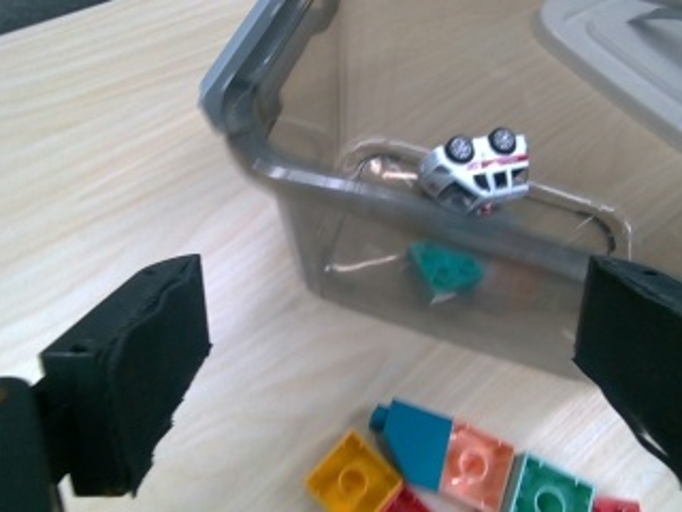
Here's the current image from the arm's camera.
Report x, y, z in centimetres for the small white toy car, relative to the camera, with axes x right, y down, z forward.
(7.0, -5.1, 26.4)
